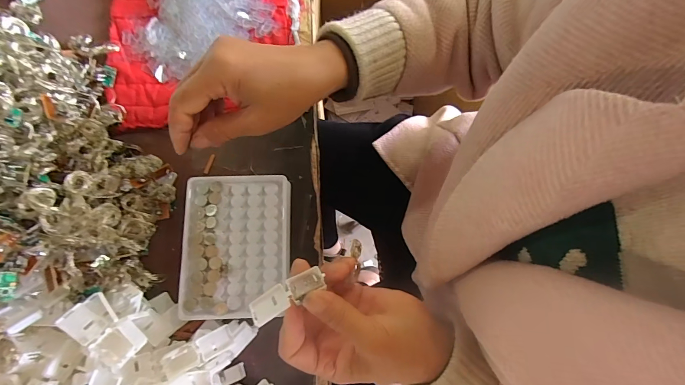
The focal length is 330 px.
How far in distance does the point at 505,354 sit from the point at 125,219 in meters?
0.323

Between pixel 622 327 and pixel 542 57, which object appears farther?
pixel 542 57

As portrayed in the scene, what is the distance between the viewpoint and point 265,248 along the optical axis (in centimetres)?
31.3

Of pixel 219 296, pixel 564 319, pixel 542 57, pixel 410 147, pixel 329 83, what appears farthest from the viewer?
pixel 410 147

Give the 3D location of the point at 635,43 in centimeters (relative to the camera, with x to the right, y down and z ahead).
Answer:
(15.7, -8.0, 17.9)

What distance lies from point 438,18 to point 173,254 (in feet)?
1.092

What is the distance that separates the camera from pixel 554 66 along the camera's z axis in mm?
206

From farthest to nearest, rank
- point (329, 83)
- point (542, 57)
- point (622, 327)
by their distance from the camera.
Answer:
1. point (329, 83)
2. point (542, 57)
3. point (622, 327)

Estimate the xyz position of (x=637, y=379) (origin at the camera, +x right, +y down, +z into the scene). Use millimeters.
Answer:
(139, 88, 158)

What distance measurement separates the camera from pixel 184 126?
0.255m

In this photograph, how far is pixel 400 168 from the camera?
1.555ft

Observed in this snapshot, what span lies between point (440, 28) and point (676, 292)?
0.806 ft

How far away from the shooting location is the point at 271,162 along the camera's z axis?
0.355m

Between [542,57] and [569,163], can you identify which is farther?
[542,57]

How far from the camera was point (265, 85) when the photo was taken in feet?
0.793

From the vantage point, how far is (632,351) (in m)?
0.157

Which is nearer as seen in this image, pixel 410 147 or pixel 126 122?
pixel 126 122

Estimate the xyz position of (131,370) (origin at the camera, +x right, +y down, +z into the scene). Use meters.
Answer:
(-0.166, 0.141, 0.264)

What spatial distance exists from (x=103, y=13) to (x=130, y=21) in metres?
0.044

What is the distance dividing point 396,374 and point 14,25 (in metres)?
0.481

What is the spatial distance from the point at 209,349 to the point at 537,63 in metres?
0.321

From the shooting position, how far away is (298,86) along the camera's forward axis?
25.2cm

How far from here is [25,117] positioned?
283 mm
